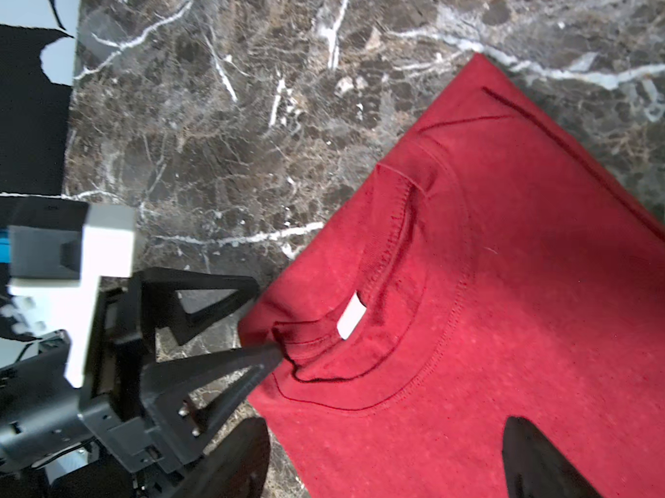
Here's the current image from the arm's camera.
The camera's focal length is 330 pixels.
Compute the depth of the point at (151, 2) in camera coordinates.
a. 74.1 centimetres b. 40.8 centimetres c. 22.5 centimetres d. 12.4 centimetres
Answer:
b
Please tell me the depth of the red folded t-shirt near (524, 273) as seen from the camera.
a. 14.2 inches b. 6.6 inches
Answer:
b
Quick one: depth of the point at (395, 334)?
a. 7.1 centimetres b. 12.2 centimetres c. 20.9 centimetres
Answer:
c
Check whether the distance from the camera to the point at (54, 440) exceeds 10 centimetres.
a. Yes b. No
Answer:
a
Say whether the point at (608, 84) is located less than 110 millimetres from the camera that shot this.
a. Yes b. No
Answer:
b
